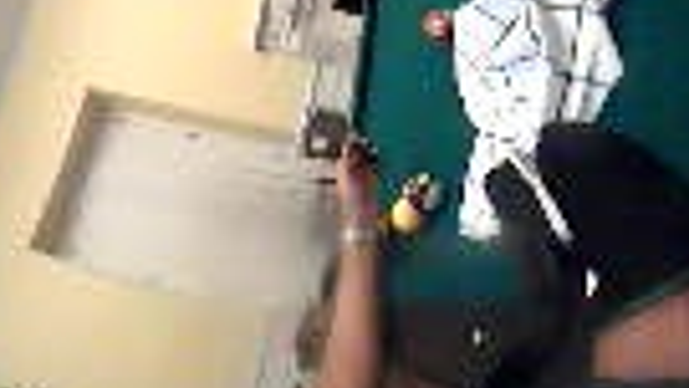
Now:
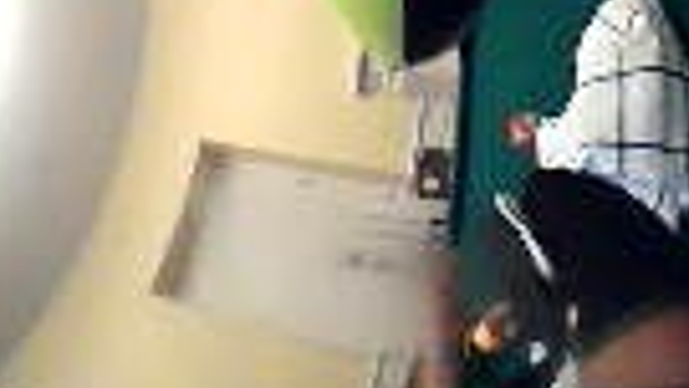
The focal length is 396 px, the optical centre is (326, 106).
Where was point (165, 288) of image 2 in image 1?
[44, 245]
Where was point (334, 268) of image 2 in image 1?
[222, 229]
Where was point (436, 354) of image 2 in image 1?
[356, 236]
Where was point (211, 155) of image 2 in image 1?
[96, 106]
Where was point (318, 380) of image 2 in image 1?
[206, 337]
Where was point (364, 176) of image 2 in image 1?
[255, 135]
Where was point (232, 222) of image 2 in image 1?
[117, 175]
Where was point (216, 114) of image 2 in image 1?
[106, 61]
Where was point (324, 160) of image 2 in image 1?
[215, 117]
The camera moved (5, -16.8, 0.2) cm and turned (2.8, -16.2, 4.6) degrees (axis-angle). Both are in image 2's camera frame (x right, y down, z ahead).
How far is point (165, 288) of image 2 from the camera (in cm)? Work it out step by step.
In image 1: (44, 245)
Lens distortion: too large to triangulate
Depth: about 277.6 cm
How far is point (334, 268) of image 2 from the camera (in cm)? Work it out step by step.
In image 1: (222, 229)
Lens distortion: too large to triangulate
Depth: about 270.2 cm
